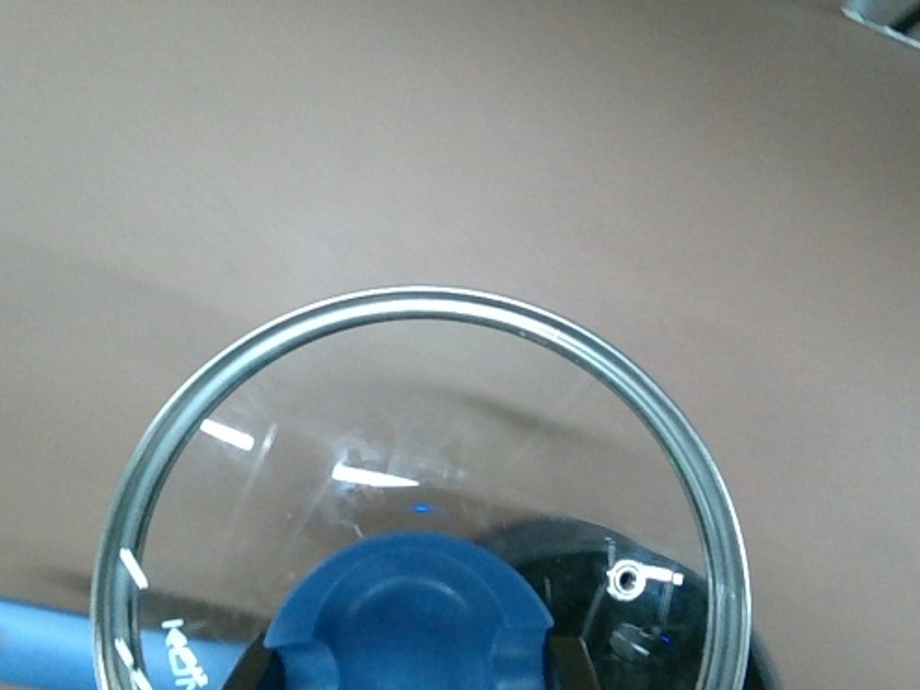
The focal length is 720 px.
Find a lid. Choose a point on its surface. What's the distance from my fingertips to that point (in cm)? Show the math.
Where the fingertips would meet: pixel (418, 669), depth ≈ 16.4 cm
Lid: pixel (468, 416), depth ≈ 36.4 cm
Forward = object depth - fingertip depth = 36.4 - 16.4 = 20.0 cm
Right of the fingertips ≈ 1.3 cm
Down from the fingertips ≈ -5.3 cm
Straight-line distance = sqrt(forward^2 + right^2 + down^2) = sqrt(20.0^2 + 1.3^2 + (-5.3)^2) = 20.7 cm
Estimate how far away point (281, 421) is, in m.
0.306
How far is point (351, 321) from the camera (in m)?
0.210
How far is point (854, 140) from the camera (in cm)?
37.1
